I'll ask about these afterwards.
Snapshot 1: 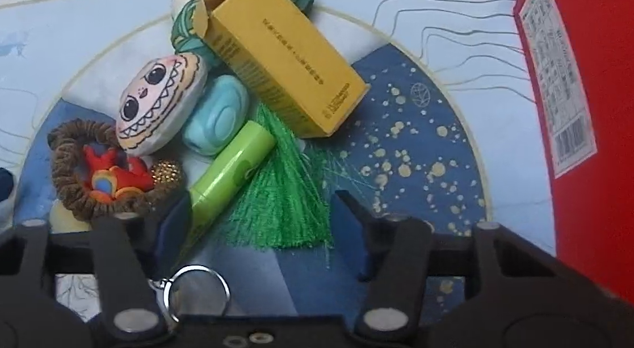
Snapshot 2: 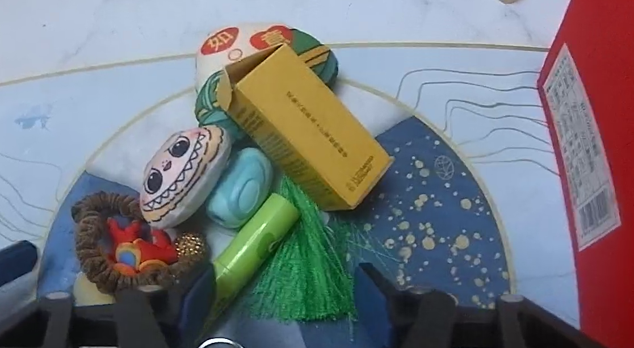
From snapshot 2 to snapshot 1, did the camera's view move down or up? Down.
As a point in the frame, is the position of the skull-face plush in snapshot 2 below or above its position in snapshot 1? Below.
